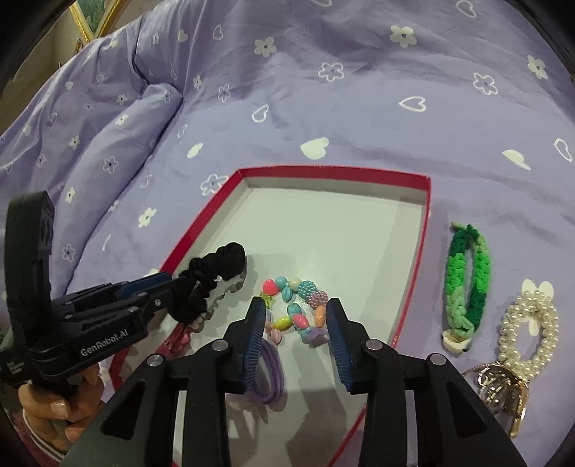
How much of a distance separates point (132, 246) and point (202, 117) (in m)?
0.319

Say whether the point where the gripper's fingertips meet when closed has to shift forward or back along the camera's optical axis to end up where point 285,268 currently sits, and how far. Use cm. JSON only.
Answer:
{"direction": "forward", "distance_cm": 4.7}

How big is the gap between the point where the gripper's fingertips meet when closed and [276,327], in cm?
2.8

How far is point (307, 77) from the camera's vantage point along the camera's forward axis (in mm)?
281

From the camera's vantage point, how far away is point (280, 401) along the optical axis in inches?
4.54

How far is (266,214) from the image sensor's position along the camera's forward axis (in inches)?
8.73

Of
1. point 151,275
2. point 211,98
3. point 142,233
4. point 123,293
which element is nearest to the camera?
point 123,293

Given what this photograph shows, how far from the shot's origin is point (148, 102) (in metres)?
0.423

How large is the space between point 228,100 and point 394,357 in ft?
1.614

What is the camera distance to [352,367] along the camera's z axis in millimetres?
69

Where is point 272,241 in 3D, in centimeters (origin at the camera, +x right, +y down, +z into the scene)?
(-1.7, -0.5, 19.8)

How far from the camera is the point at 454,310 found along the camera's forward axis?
3.93 inches

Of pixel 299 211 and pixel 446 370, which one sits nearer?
pixel 446 370

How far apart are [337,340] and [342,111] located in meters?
0.278

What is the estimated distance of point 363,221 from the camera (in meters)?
0.173

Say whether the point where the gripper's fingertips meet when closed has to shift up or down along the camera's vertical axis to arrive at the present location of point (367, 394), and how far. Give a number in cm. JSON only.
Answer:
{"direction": "down", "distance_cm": 4.9}

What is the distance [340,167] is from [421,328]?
0.470ft

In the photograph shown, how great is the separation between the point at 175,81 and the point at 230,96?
288mm

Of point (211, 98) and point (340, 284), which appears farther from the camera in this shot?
point (211, 98)

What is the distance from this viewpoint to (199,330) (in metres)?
0.170

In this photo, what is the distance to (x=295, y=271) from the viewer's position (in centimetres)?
17.1

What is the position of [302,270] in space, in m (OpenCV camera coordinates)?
(0.008, 0.018, 0.169)

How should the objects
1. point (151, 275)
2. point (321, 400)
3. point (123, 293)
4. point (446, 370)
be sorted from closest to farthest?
point (446, 370) < point (321, 400) < point (123, 293) < point (151, 275)

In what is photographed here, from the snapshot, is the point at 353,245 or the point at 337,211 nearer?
the point at 353,245

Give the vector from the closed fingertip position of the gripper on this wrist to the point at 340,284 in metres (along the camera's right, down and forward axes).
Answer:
(0.033, -0.010, 0.022)

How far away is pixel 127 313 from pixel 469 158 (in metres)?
0.295

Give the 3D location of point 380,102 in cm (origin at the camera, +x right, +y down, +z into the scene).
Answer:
(11.4, -18.5, 22.6)
